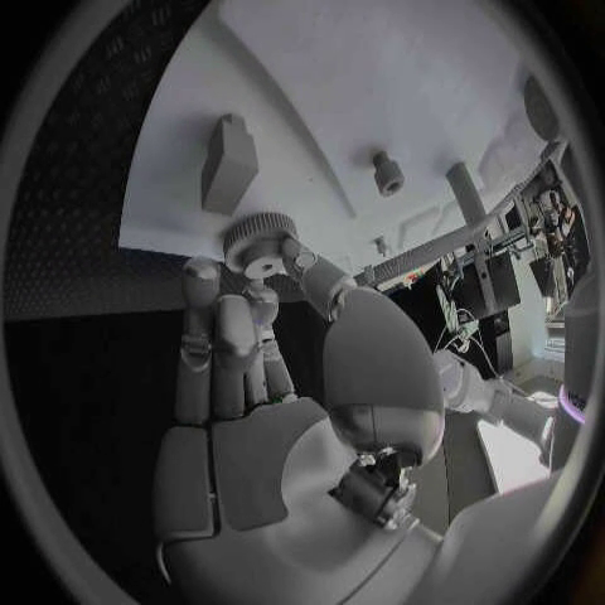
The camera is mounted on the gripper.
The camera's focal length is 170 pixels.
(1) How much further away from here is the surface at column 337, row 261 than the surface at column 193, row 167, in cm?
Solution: 18.7
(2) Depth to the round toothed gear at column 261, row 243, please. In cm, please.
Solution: 11.4
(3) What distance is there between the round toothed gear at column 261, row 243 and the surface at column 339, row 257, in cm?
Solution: 15.0
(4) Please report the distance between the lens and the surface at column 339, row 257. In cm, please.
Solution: 23.5
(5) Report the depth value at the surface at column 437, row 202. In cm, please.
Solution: 13.7
